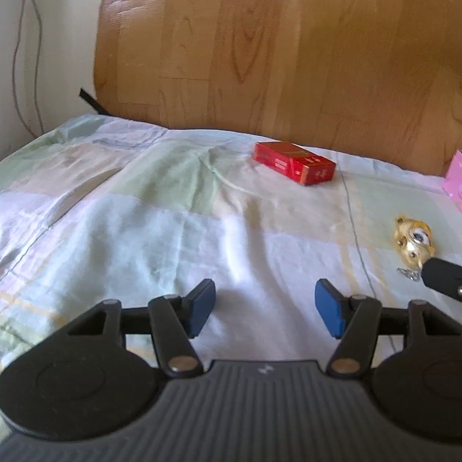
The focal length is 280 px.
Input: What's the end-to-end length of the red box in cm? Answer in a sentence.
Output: In real life, the red box is about 10 cm long.
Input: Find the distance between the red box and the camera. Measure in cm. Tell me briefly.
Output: The camera depth at the red box is 29 cm.
